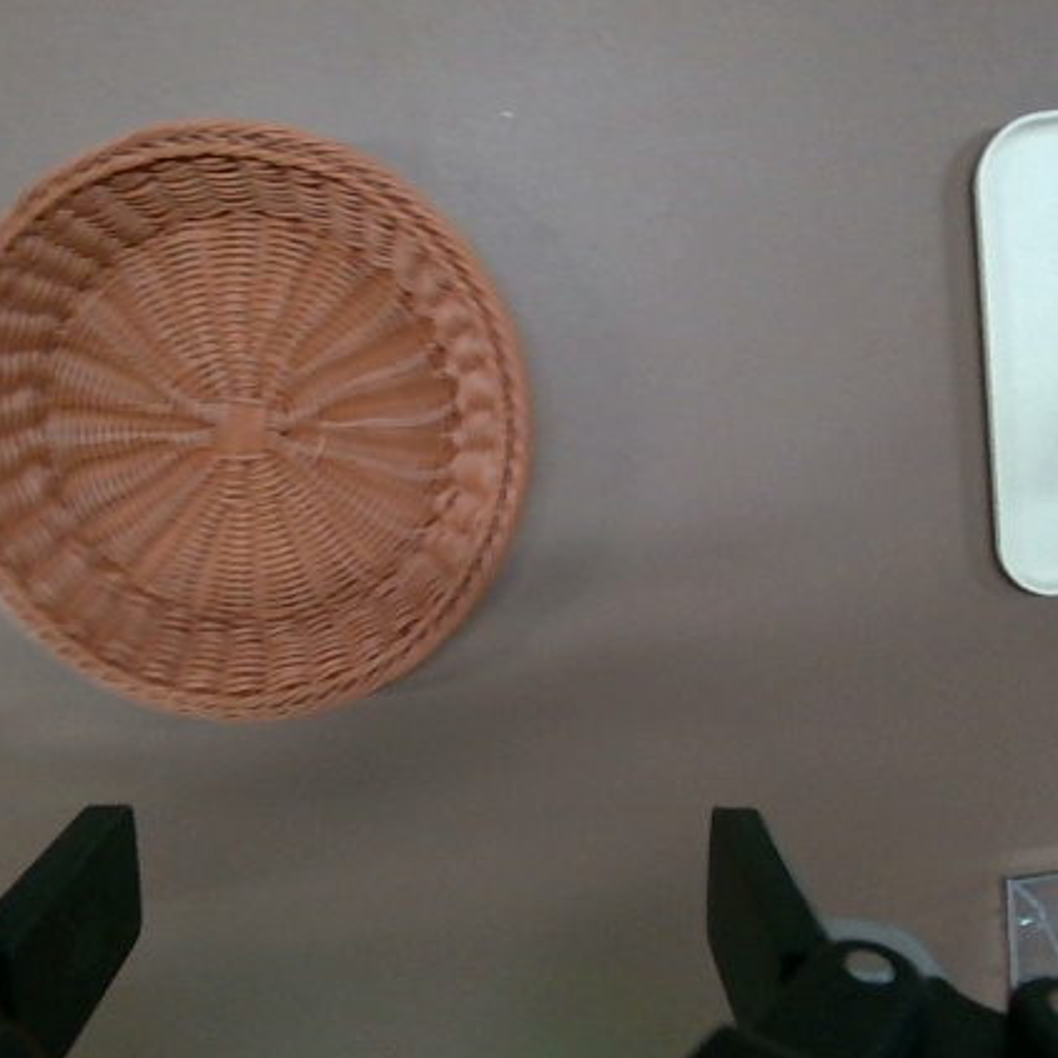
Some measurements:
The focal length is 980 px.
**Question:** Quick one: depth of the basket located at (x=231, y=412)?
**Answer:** about 51.4 centimetres

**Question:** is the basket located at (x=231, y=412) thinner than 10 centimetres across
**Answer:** nope

